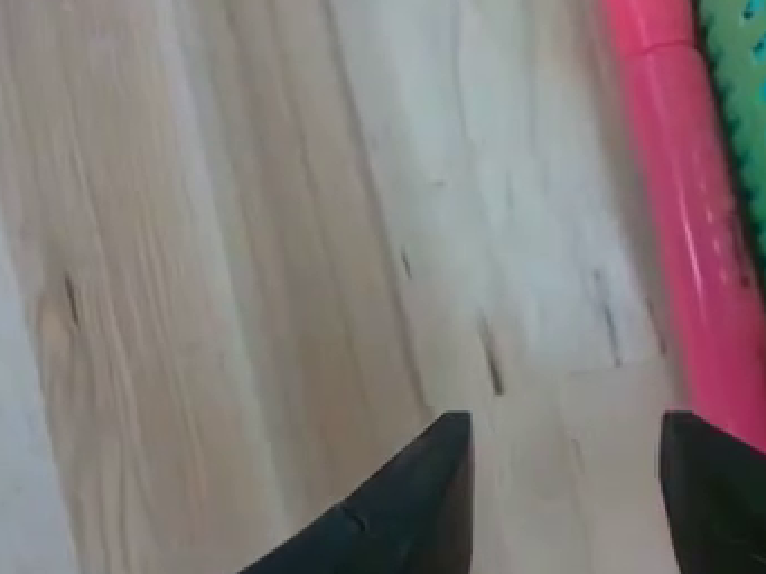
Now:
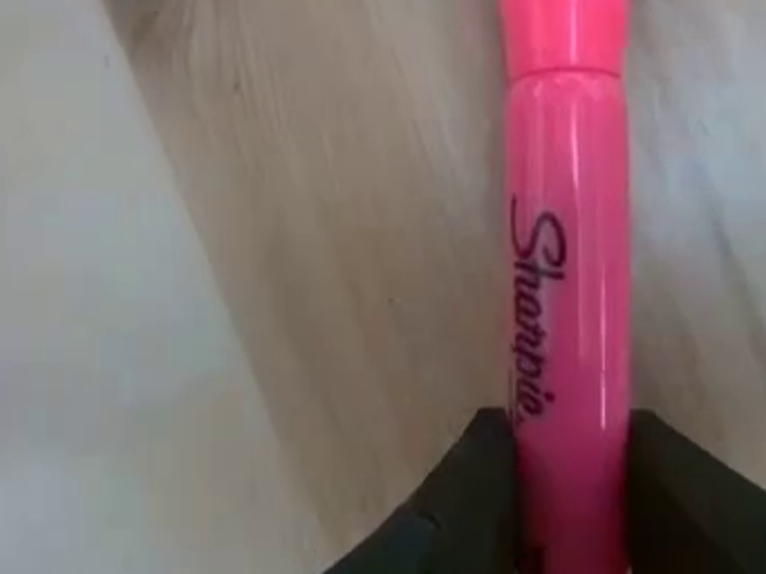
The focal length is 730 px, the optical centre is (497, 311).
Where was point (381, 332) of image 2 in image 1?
out of view
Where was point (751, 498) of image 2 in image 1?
on the gripper
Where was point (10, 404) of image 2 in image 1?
out of view
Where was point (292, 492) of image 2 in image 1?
out of view
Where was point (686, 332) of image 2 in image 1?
[281, 30]
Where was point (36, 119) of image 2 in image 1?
out of view
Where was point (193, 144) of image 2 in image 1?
out of view
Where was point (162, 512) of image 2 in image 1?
out of view
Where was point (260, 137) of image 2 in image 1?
out of view
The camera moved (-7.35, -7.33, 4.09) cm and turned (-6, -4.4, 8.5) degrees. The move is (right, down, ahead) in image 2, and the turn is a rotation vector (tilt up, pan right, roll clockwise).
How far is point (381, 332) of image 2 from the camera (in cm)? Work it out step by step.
In image 1: out of view, so can't triangulate
Depth by eye ≈ 11.3 cm
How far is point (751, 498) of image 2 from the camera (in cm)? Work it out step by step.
In image 1: it moves with the camera, so can't triangulate
Depth by eye ≈ 7.5 cm
